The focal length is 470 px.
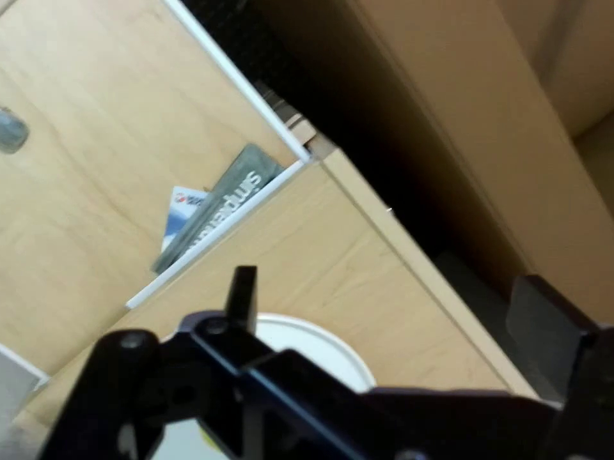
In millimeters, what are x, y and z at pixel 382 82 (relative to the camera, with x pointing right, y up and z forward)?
(77, 150, 477)

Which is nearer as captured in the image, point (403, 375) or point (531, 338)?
point (531, 338)

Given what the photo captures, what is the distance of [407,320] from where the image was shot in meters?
0.455

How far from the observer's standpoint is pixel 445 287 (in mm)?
444

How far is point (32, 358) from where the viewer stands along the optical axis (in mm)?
454

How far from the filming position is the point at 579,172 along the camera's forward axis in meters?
0.484

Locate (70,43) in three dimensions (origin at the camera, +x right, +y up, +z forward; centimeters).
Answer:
(-18.1, 14.3, 35.8)

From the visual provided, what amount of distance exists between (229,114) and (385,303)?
0.732 feet

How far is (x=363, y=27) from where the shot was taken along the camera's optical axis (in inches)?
15.88

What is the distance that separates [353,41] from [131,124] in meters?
0.226

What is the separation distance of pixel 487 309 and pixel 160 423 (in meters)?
0.737

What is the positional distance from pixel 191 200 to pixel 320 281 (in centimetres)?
13.7

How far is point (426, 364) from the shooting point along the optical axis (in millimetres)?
479

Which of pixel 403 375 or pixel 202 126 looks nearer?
pixel 202 126

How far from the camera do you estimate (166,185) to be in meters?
0.412

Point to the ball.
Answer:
(207, 440)

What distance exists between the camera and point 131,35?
1.185 ft

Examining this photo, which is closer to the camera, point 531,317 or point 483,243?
point 531,317
